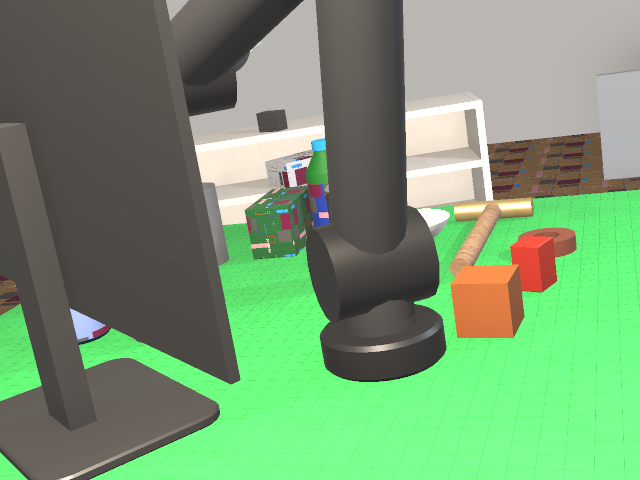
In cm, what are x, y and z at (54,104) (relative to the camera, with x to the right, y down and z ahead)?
(-20.0, -10.2, 67.4)

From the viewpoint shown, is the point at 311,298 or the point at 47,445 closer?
the point at 47,445

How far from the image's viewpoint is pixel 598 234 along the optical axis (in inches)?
44.89

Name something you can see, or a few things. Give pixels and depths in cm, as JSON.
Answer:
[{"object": "box", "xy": [279, 222], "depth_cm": 126.3}]

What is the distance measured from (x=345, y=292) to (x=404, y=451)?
0.535 ft

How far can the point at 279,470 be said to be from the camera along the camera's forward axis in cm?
68.5

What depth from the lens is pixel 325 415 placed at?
0.763 m

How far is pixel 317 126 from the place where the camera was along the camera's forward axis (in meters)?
2.088

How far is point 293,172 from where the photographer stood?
213.8cm

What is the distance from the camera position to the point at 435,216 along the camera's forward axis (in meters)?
1.271

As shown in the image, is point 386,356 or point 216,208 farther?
point 216,208

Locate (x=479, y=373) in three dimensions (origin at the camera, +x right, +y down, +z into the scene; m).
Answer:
(0.141, 0.118, 0.795)

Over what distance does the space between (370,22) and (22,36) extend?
0.879ft

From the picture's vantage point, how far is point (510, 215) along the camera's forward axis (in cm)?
127.6

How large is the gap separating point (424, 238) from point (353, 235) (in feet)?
0.223

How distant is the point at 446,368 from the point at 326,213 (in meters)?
0.526

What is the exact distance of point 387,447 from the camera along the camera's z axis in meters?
0.692

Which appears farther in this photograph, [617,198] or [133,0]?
[617,198]
